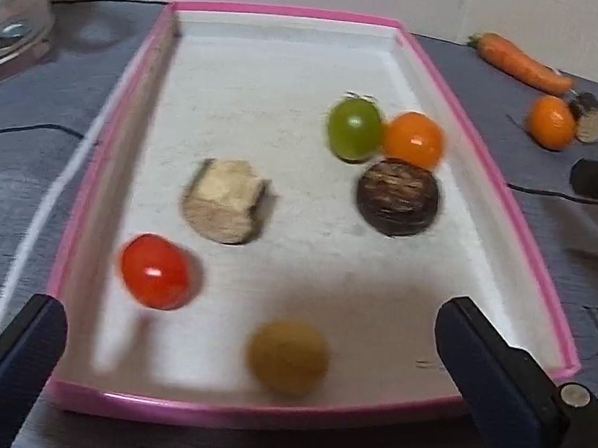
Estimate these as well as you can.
Q1. An arrow drawn on the photo from the carrot to the red tomato located at column 152, row 265 points which way horizontally, right or left?
A1. Left.

Q2. To widen the gap between the carrot and the green tomato located at column 352, row 122, which way in the picture should the carrot be slid, left or right?
A2. Right.

Q3. Would `dist(the red tomato located at column 152, row 265) < dist(the green tomato located at column 352, row 122)` evaluate to true, with dist measured from the camera?
A3. Yes.

Q4. If a flash went off at the camera, which object would its light reach last, the green tomato located at column 352, row 122 or the carrot?
A4. The carrot.

Q5. In top-left-origin pixel coordinates, would checking whether the y of the red tomato located at column 152, row 265 is below the y of the green tomato located at column 352, row 122 numerically return true?
A5. No.

Q6. To group a napkin with the red tomato located at column 152, row 265, which side of the photo, left or right, should it be placed on?
A6. Left.

